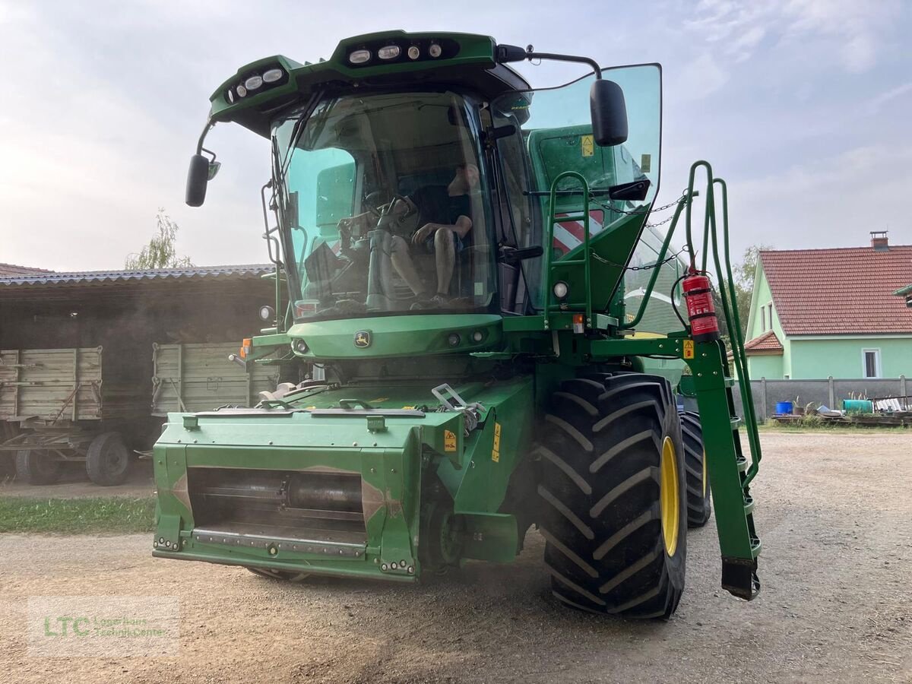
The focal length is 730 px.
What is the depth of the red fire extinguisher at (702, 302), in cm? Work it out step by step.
Edges: (693, 271), (706, 341)
Physical size: about 37.3 cm
Size in the image = sqrt((706 - 693)^2 + (341 - 271)^2) = 71 px
Distance = focal length * physical size / size in the image = 730 * 37.3 / 71 = 383.5 cm
